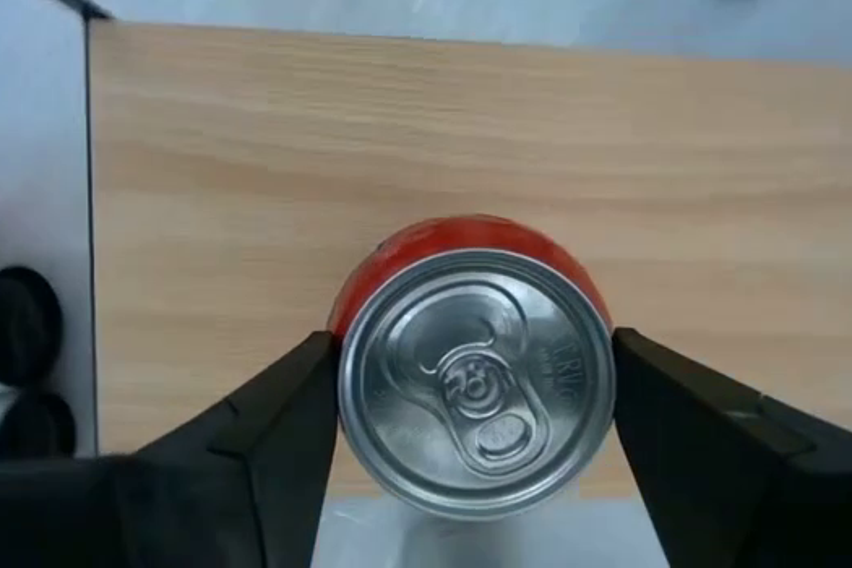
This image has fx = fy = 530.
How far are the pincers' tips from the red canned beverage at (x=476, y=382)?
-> 9 mm
